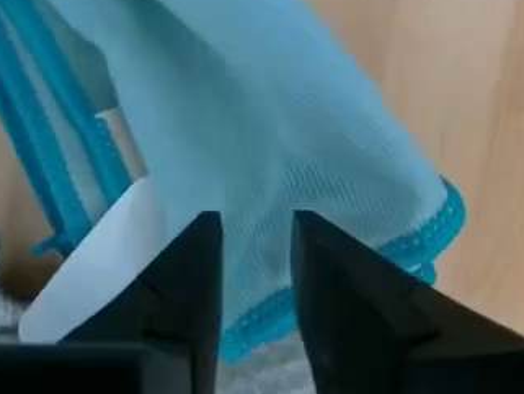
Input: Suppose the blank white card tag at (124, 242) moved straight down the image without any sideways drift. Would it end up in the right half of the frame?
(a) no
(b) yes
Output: a
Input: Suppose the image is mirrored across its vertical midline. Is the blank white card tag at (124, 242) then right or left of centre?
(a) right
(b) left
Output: a
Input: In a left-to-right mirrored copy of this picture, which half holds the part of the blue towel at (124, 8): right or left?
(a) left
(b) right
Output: b
